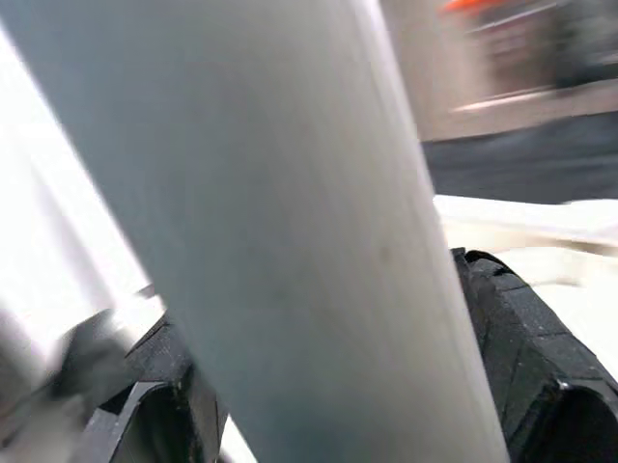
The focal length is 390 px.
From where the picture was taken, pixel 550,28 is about 882 mm away.
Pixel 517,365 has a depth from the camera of 66 mm.
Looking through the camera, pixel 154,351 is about 69 mm away.
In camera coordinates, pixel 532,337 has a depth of 64 mm.
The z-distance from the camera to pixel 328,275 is 55 mm.
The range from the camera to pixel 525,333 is 65 mm.
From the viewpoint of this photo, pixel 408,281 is 58 mm away.
